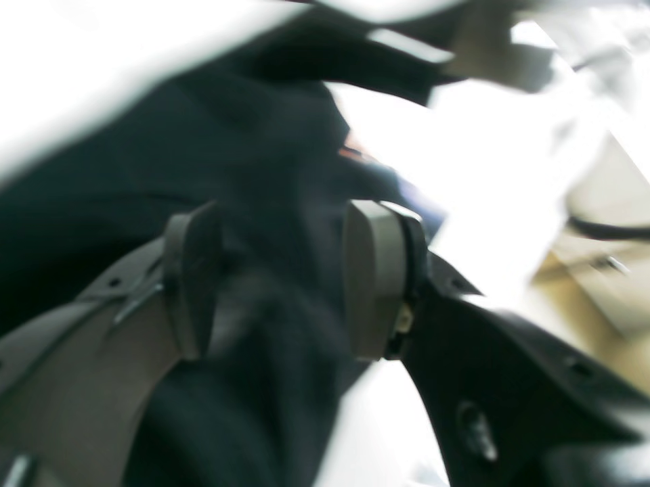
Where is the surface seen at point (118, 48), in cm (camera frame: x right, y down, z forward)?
(-12.7, -12.0, 21.6)

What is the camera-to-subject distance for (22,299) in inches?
5.59

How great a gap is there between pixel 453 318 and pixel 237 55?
0.753 ft

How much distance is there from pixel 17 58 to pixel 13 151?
0.191ft

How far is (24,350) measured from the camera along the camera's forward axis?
0.177 feet

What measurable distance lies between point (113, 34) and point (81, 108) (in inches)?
2.32

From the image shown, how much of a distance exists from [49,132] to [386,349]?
20.4 centimetres

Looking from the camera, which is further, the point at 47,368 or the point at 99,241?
the point at 99,241

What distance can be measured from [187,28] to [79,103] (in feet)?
0.30

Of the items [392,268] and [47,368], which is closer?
[47,368]

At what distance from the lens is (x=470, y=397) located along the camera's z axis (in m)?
0.07

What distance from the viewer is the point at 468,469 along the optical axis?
72mm

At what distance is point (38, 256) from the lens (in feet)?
0.48

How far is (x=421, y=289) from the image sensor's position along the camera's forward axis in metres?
0.09

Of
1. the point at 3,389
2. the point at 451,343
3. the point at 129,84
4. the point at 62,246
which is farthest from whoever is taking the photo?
the point at 129,84

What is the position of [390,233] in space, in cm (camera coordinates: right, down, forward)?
(1.5, -0.2, 8.8)

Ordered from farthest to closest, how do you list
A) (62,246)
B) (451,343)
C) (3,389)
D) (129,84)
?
(129,84)
(62,246)
(451,343)
(3,389)

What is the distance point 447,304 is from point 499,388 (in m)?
0.02

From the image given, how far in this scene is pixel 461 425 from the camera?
75 mm

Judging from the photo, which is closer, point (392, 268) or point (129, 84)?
point (392, 268)

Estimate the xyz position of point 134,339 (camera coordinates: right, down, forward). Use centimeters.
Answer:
(-4.0, 2.0, 7.4)

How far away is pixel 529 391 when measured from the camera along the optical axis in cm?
6.0

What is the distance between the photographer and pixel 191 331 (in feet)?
0.28
